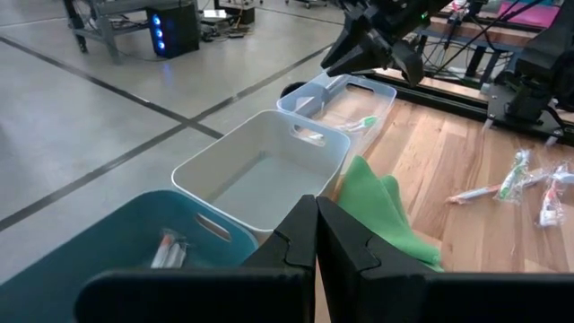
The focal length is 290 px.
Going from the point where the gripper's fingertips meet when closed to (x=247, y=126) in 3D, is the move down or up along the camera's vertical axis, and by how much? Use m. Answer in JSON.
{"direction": "up", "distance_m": 0.069}

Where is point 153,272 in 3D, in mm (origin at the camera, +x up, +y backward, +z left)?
(-13, -35, 16)

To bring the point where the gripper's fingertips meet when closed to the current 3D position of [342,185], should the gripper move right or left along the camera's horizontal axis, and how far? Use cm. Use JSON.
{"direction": "right", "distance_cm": 6.2}

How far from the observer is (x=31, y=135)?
1937 millimetres

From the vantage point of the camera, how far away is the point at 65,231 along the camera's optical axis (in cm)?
134.7

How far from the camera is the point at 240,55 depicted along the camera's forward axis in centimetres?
346.1

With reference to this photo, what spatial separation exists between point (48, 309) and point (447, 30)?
67.87 inches

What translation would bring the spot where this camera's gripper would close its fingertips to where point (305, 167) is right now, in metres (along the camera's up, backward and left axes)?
(0.014, -0.325, -0.015)

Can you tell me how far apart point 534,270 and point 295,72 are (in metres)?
3.029

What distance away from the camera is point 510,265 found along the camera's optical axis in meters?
0.332

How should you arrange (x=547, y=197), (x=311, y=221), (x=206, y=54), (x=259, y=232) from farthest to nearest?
(x=206, y=54)
(x=547, y=197)
(x=259, y=232)
(x=311, y=221)

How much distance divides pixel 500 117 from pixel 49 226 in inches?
70.58

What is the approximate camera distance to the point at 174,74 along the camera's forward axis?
2.907m

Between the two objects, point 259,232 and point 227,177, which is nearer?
point 259,232

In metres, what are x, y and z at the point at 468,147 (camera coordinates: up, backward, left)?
(0.030, -0.523, -0.327)

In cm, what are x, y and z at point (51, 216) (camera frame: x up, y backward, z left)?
(-25.9, -141.0, 116.5)

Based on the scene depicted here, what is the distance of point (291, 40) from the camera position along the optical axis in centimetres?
404.6

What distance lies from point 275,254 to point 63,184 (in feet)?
6.488

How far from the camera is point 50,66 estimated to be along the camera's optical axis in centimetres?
285.4

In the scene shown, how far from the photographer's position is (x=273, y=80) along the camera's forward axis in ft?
9.671

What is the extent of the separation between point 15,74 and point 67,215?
2177mm

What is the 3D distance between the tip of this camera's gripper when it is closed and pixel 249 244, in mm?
154

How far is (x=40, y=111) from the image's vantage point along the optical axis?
2184 millimetres

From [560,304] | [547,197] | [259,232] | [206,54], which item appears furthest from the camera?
[206,54]

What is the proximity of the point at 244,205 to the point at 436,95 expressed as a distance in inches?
21.44

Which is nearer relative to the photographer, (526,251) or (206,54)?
(526,251)
